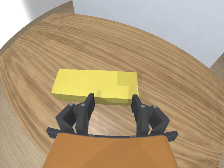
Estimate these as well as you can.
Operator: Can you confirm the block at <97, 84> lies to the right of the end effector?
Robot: no
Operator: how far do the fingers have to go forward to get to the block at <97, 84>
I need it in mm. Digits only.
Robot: 44
